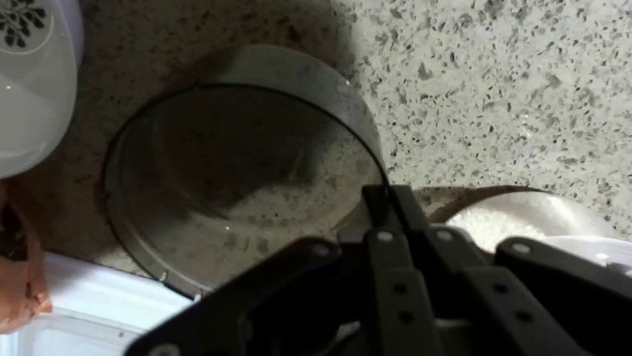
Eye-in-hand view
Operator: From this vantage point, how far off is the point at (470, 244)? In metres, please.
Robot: 0.127 m from the camera.
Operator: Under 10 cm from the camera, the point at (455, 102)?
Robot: No
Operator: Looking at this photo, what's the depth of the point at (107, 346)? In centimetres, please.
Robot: That's 37.0 cm.
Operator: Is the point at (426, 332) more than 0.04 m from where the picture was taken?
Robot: Yes
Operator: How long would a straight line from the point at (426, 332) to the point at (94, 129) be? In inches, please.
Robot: About 10.0 in.
